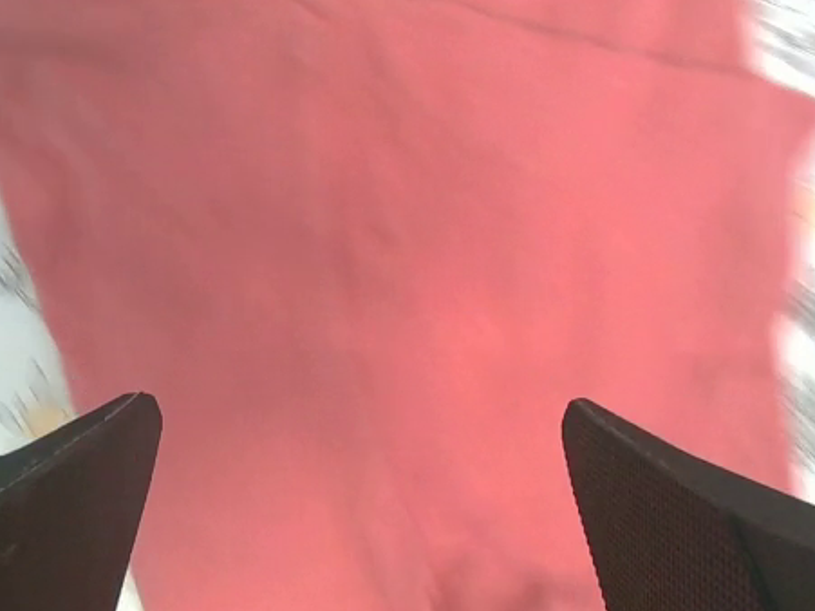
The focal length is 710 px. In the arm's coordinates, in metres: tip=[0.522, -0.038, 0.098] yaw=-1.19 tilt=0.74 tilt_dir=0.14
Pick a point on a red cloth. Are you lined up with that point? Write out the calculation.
Red cloth: at (369, 185)
Spot straight below the gripper: (303, 342)
Gap right in the image ≈ 0.021 m
Gap up in the image ≈ 0.050 m
Image right, in the arm's axes = (cos(yaw), sin(yaw)) = (cos(-1.19), sin(-1.19)) = (0.372, -0.928)
Image up, in the arm's axes = (-sin(yaw), cos(yaw)) = (0.928, 0.372)
Move = gap right * image right + gap up * image up = 0.021 * (0.372, -0.928) + 0.050 * (0.928, 0.372) = (0.054, -0.001) m
New position = tip + move = (0.522, -0.038) + (0.054, -0.001) = (0.576, -0.039) m
Length of the move = sqrt(0.054^2 + (-0.001)^2) = 0.054 m
Lined up (within 0.02 m)? 0.054 >= 0.02, so no
